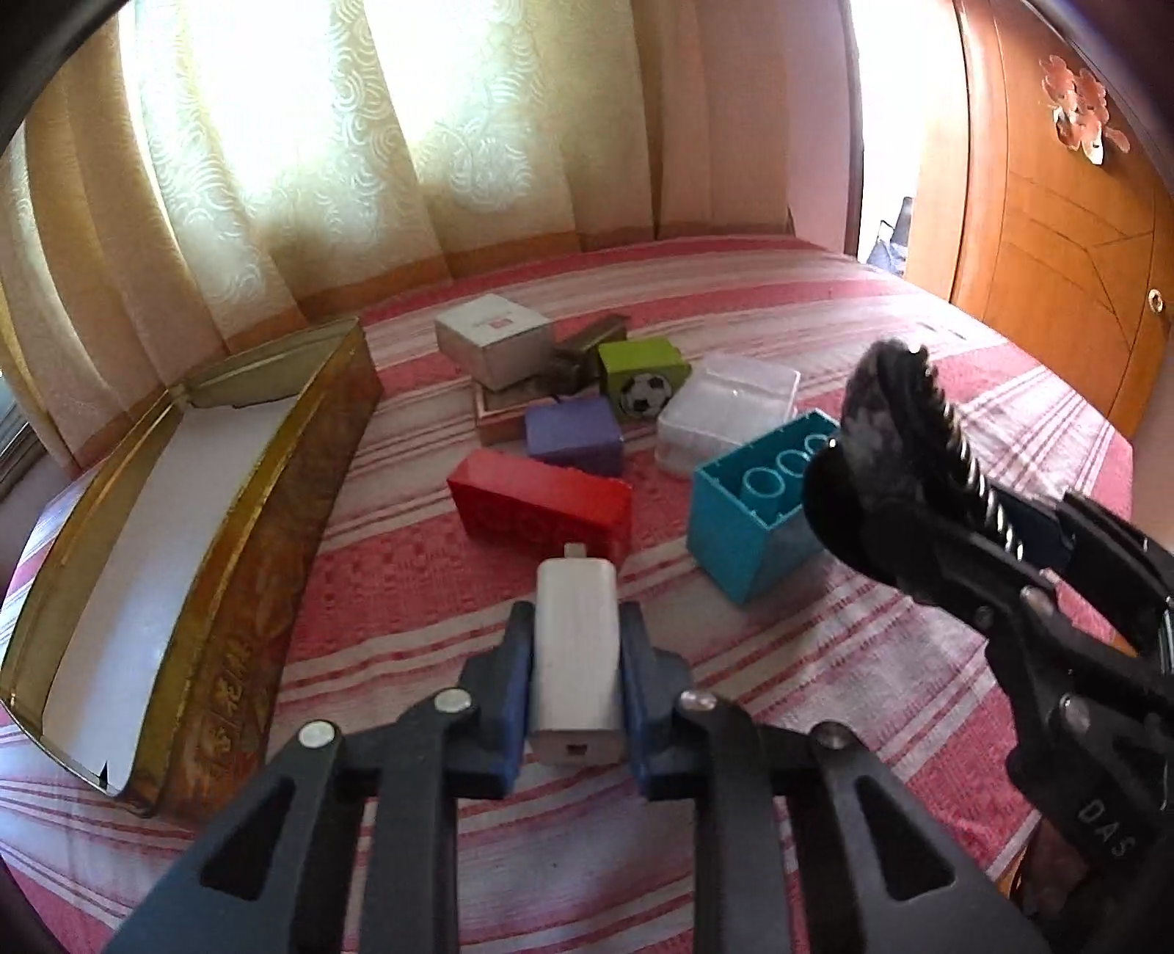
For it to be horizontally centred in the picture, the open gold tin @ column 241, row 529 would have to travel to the right.
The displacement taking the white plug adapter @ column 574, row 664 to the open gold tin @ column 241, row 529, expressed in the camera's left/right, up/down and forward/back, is 0.116 m left, 0.026 m up and 0.031 m forward.
